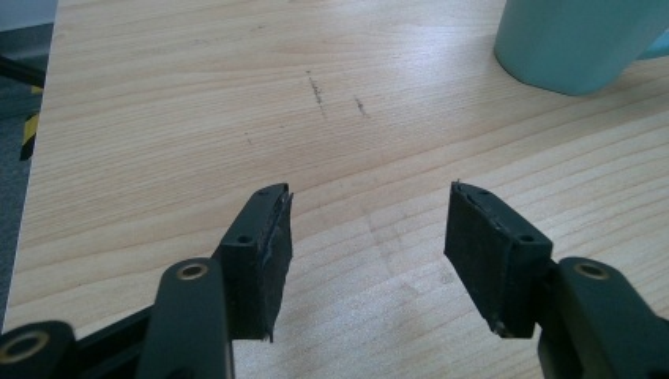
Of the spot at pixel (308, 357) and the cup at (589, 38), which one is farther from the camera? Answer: the cup at (589, 38)
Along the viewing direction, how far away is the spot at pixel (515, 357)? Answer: roughly 12.7 centimetres
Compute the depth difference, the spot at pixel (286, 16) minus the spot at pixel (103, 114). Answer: roughly 5.3 centimetres
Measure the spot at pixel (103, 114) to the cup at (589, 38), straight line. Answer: roughly 26.2 centimetres
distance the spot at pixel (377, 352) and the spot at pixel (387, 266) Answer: roughly 3.5 centimetres
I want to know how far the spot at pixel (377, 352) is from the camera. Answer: roughly 12.8 centimetres
